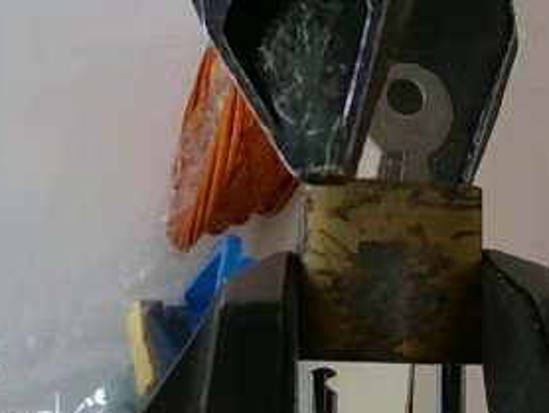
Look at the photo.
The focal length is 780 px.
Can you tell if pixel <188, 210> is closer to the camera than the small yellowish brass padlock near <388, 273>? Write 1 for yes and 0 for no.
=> 0
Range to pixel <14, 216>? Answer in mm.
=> Pixel <14, 216> sits about 680 mm away.
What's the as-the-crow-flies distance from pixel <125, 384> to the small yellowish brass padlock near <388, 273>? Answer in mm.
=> Around 472 mm.
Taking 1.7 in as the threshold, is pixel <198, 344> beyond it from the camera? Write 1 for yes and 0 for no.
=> 1
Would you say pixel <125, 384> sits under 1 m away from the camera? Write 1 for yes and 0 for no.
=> 1
